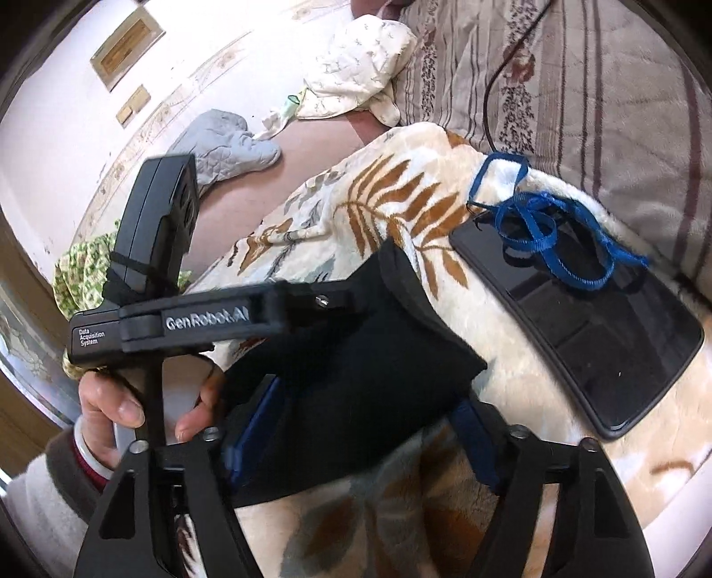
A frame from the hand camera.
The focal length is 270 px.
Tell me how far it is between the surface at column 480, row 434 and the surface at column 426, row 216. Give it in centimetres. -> 15.4 centimetres
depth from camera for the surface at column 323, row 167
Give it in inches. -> 23.5 inches
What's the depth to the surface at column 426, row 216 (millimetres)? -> 188 millimetres
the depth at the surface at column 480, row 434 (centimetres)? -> 7.6 centimetres
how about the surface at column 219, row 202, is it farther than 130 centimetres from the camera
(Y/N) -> N
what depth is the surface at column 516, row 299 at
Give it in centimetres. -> 12.1 centimetres
